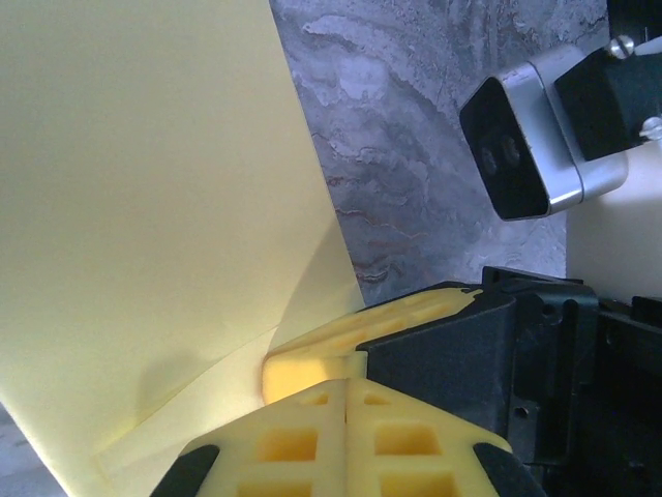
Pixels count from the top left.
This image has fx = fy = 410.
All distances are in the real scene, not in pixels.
The spot at pixel (x=590, y=327) and the spot at pixel (x=115, y=323) sit about 11.2 cm from each other.
The spot at pixel (x=391, y=179) and the spot at pixel (x=611, y=404) sit about 9.8 cm from each other.
The spot at pixel (x=375, y=96) and the spot at pixel (x=297, y=294) sit about 7.6 cm from each other.
From the camera's viewpoint, the closer of the spot at pixel (x=297, y=294) and the spot at pixel (x=107, y=97) is the spot at pixel (x=107, y=97).
Behind the spot at pixel (x=115, y=323), at a greater camera distance, sits the spot at pixel (x=375, y=96), by 5.1 cm.
In camera coordinates, the spot at pixel (x=590, y=327) has a depth of 9.5 cm.
